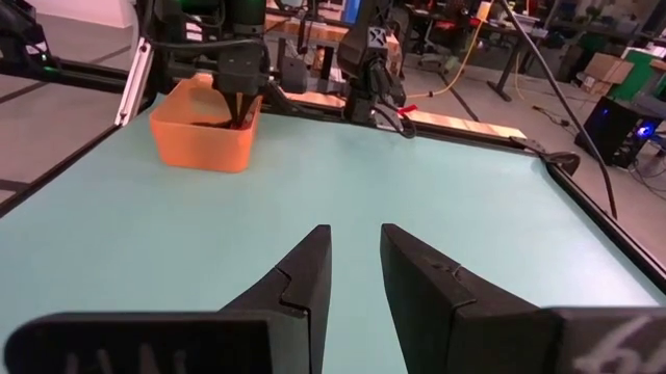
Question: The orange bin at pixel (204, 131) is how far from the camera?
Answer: around 41.2cm

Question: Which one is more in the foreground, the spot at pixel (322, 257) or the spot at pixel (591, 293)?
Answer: the spot at pixel (322, 257)

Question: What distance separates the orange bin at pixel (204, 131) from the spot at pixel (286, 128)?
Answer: around 18.9cm

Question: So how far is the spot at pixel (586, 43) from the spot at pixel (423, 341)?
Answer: around 578.0cm

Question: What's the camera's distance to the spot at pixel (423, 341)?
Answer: around 7.4cm

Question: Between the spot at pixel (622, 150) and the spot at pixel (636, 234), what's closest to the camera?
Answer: the spot at pixel (636, 234)

